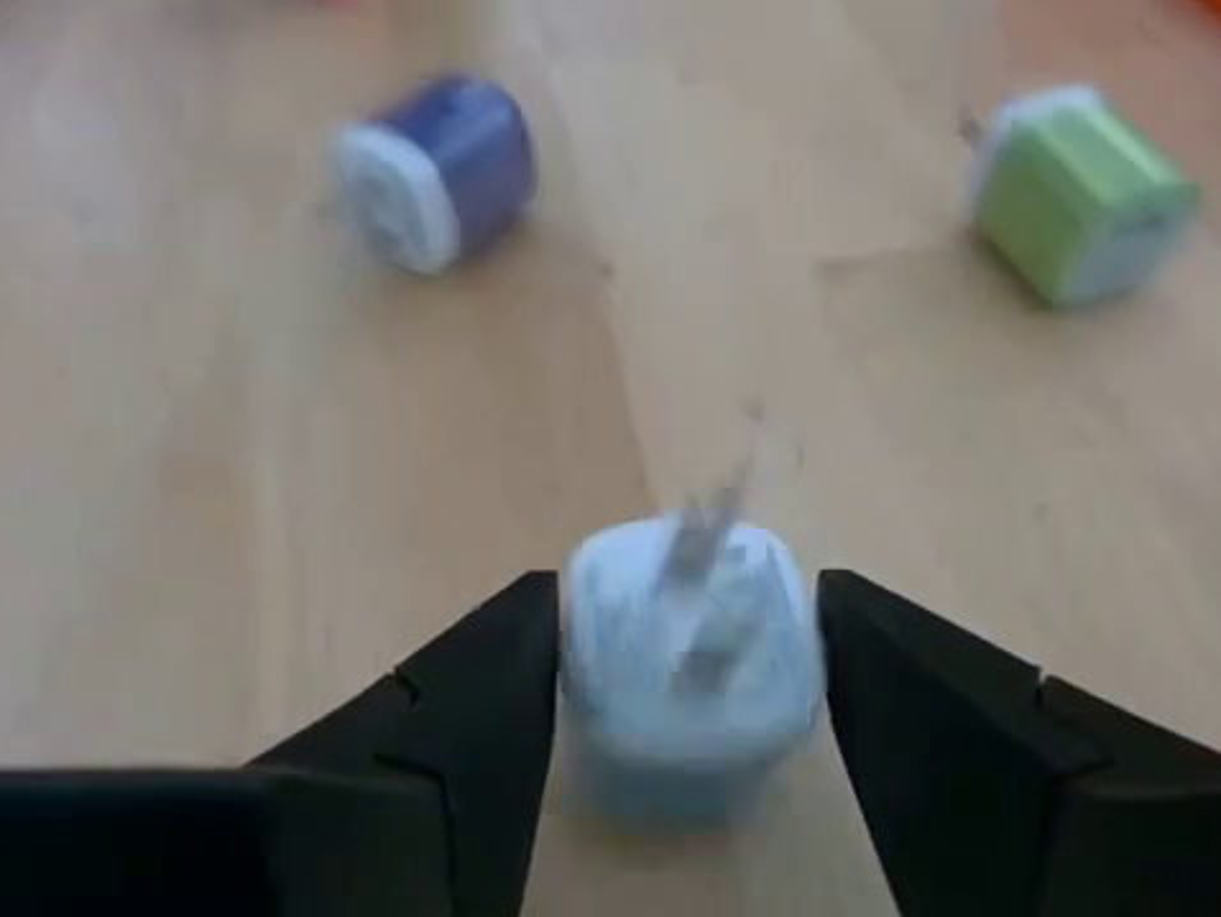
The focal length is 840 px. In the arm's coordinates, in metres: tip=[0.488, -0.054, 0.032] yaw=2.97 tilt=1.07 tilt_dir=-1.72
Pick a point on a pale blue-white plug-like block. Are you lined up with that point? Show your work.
Pale blue-white plug-like block: at (688, 657)
Where the gripper would land if it went straight down: (686, 607)
Error right in the image ≈ -0.001 m
Error up in the image ≈ -0.012 m
Image right, in the arm's axes = (cos(yaw), sin(yaw)) = (cos(2.97), sin(2.97)) = (-0.985, 0.171)
Image up, in the arm's axes = (-sin(yaw), cos(yaw)) = (-0.171, -0.985)
Move = error right × image right + error up × image up = -0.001 × (-0.985, 0.171) + (-0.012) × (-0.171, -0.985) = (0.003, 0.012) m
Target = tip + move = (0.488, -0.054) + (0.003, 0.012) = (0.491, -0.042) m
Distance to move = √(0.003² + 0.012²) = 0.012 m
Lined up (within 0.02 m)? 0.012 < 0.02, so yes
